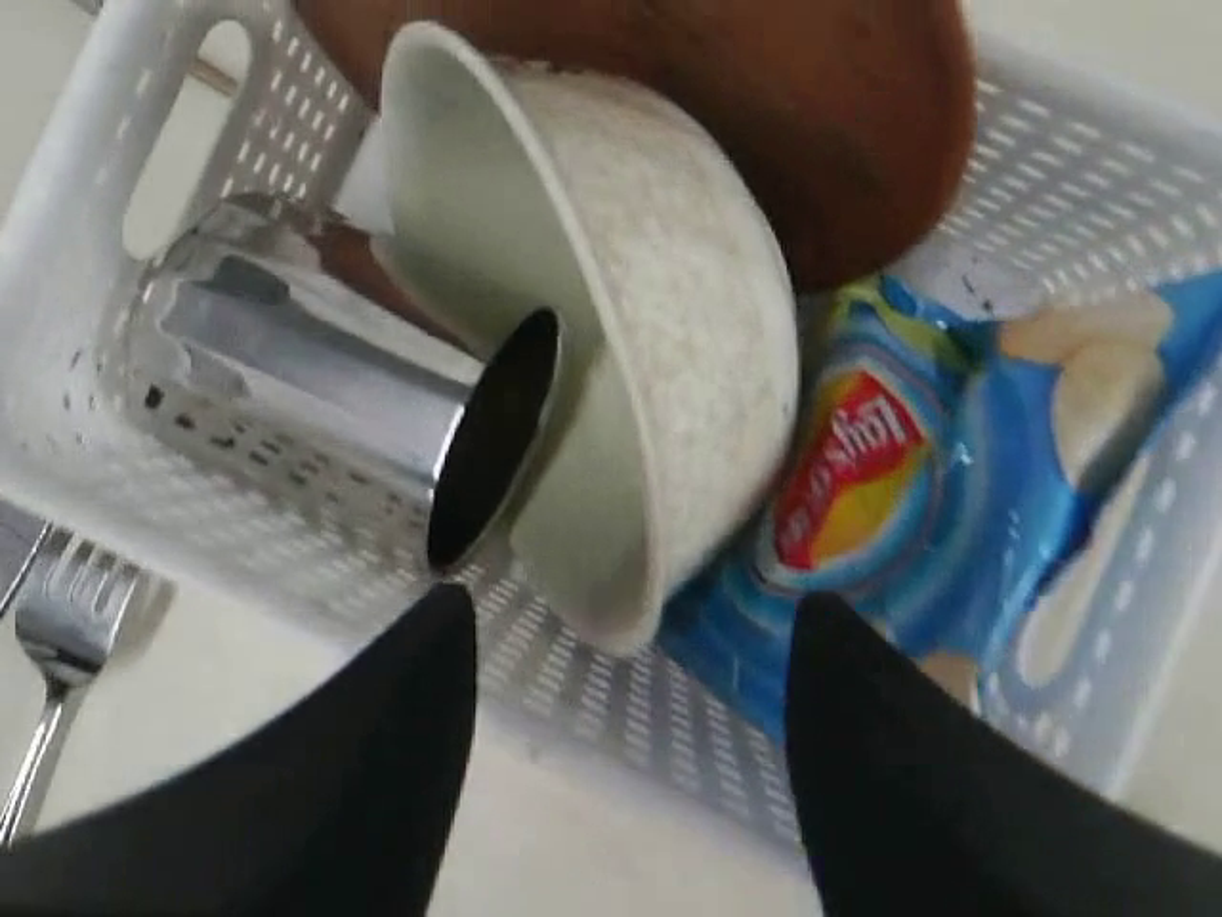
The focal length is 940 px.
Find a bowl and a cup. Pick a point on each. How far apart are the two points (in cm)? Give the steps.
Bowl: at (650, 325), depth: about 13.1 cm
Cup: at (327, 365), depth: about 18.0 cm
Offset in the image plane: about 5.9 cm
Depth offset = 18.0 - 13.1 = 4.9 cm
Total distance = sqrt(offset in the image plane^2 + depth offset^2) = sqrt(5.9^2 + 4.9^2) = 7.7 cm
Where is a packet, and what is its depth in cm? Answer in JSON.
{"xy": [917, 497], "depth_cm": 16.4}
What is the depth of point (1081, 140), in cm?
16.4
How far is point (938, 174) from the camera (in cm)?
15.6
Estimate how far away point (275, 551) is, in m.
0.186
